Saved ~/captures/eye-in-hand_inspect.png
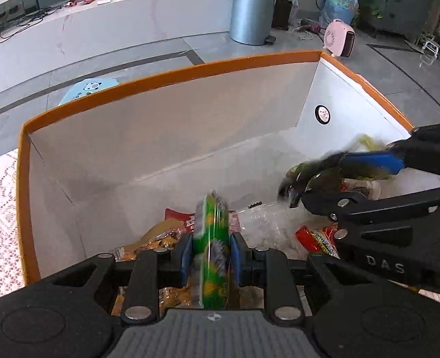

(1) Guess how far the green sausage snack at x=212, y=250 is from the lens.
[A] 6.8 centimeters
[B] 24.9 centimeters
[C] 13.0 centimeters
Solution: [C] 13.0 centimeters
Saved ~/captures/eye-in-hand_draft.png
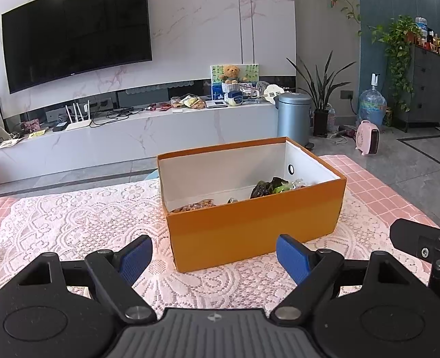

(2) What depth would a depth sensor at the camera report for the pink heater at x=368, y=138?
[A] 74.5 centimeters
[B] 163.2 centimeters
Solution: [B] 163.2 centimeters
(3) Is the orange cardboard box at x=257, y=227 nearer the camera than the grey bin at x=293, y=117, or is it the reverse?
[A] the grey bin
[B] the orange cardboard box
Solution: [B] the orange cardboard box
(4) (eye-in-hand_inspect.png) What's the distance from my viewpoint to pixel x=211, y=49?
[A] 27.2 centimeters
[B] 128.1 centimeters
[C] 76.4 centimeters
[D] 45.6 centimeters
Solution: [B] 128.1 centimeters
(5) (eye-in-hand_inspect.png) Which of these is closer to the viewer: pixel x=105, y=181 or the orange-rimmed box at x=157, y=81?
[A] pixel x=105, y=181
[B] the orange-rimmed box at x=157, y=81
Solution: [B] the orange-rimmed box at x=157, y=81
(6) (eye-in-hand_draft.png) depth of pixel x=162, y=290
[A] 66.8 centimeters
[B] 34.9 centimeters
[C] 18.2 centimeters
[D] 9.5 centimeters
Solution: [B] 34.9 centimeters
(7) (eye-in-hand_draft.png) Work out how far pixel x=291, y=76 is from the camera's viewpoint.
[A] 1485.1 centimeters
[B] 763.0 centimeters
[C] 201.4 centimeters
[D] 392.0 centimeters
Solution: [C] 201.4 centimeters
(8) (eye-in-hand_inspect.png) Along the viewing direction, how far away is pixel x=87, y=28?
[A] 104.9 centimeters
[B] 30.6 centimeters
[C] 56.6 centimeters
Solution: [A] 104.9 centimeters
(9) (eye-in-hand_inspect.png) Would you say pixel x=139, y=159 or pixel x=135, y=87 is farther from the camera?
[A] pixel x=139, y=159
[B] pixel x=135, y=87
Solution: [A] pixel x=139, y=159
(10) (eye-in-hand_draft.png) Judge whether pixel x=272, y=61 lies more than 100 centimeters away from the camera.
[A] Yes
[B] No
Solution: [A] Yes
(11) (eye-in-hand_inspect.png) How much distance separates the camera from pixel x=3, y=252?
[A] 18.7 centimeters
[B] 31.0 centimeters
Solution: [A] 18.7 centimeters
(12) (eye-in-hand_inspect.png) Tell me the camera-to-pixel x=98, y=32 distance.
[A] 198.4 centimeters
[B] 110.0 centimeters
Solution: [B] 110.0 centimeters
